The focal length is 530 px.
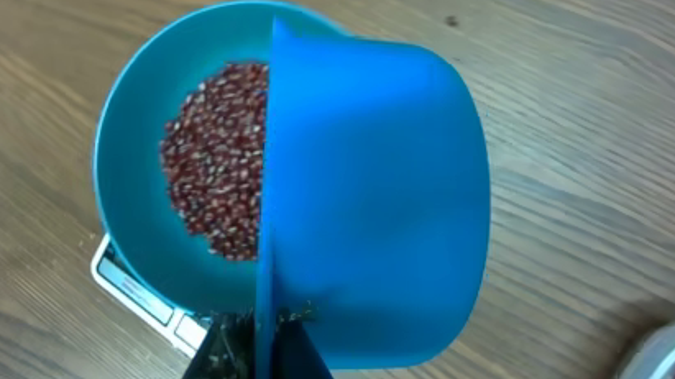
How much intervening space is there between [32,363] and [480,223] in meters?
0.40

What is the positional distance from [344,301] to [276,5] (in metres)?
0.20

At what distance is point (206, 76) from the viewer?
0.32 m

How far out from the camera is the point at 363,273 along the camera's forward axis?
0.352 ft

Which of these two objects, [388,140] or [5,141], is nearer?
[388,140]

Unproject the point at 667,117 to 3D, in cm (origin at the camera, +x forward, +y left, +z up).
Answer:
(34.0, -19.5, 4.4)

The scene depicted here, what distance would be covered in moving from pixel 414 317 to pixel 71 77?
372 mm

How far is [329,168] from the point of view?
0.10m

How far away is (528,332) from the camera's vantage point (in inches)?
13.67

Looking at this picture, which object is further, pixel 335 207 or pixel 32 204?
pixel 32 204

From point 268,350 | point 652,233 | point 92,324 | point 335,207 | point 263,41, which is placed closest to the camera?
point 268,350

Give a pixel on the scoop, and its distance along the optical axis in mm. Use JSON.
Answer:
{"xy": [383, 215], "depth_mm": 108}

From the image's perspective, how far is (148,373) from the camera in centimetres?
37.7

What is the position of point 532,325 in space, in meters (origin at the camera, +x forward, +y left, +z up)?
(0.347, -0.117, -0.082)

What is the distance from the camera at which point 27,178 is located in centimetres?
39.2

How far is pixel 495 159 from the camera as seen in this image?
351 millimetres

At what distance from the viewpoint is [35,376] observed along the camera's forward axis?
38.9cm

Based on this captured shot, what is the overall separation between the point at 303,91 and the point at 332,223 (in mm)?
28
